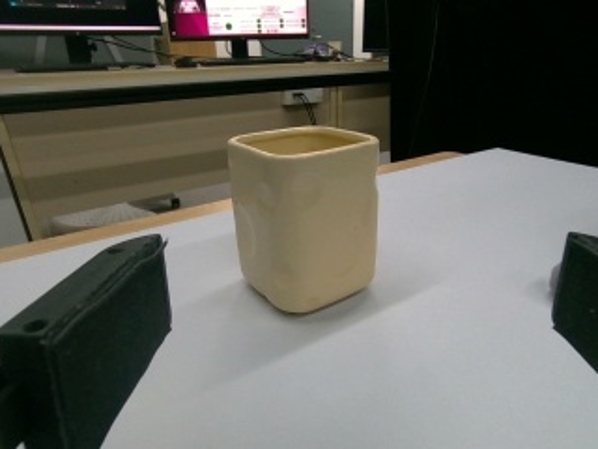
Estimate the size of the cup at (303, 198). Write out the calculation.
Actual size: about 13.9 cm
Edge pixels: (303, 126), (303, 313)
Size in pixels = 313 - 126 = 187 px
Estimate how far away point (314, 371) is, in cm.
22.5
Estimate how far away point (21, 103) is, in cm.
89.0
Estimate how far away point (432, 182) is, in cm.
54.0
